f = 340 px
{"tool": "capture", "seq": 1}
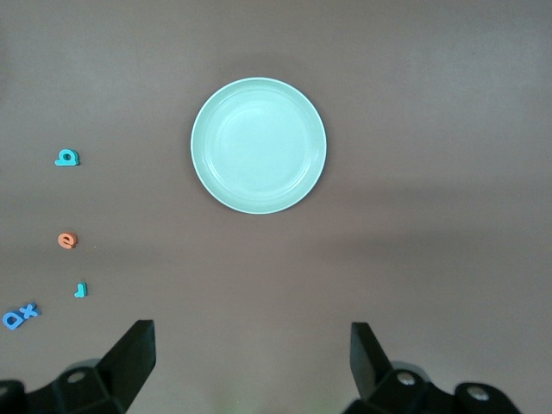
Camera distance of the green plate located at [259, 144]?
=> About 509 millimetres.
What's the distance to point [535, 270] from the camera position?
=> I'd say 570 millimetres.
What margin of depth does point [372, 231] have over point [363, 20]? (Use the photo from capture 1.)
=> I'd say 78 millimetres.
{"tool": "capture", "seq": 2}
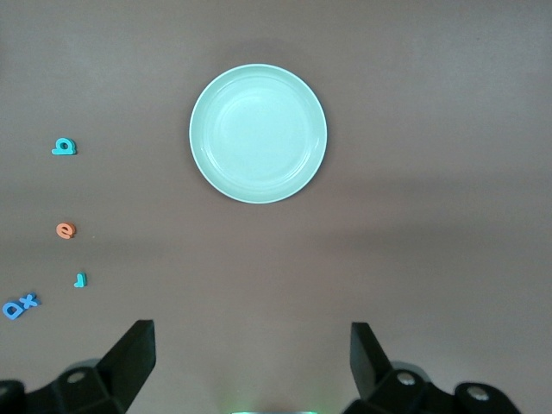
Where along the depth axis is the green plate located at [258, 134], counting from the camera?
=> It's 501 millimetres away.
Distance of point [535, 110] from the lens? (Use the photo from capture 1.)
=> Maybe 505 millimetres.
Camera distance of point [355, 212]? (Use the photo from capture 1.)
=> The camera is 541 millimetres from point [355, 212].
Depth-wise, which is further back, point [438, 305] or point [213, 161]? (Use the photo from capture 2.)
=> Point [438, 305] is the more distant one.
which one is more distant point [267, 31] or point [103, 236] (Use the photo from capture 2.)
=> Point [103, 236] is further away.
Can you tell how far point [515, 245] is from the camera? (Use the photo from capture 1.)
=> Approximately 558 millimetres.
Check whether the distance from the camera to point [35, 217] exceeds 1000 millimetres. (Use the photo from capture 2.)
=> No
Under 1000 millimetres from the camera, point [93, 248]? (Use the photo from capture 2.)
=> Yes
